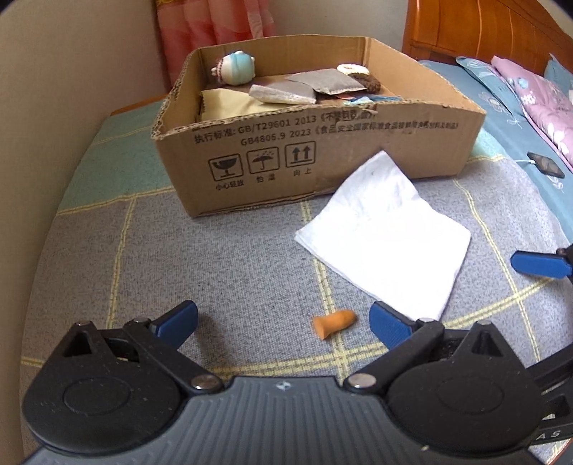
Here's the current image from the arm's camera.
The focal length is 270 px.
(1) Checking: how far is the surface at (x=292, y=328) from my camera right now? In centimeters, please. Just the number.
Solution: 14.8
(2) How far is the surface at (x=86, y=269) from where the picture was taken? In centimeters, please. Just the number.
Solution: 17.3
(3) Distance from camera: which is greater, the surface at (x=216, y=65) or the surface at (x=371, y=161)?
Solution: surface at (x=216, y=65)
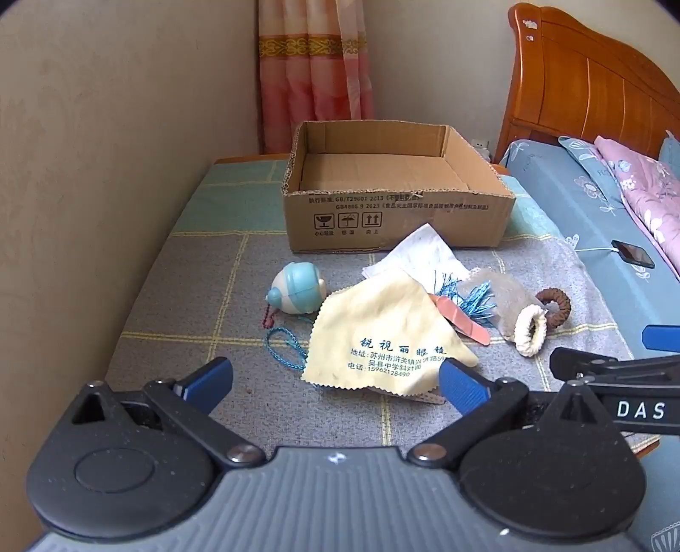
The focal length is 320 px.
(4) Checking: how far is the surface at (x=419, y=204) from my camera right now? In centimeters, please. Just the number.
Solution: 30.2
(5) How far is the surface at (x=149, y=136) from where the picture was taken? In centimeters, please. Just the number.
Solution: 31.8
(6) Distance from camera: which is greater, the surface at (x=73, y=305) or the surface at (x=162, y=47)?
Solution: surface at (x=162, y=47)
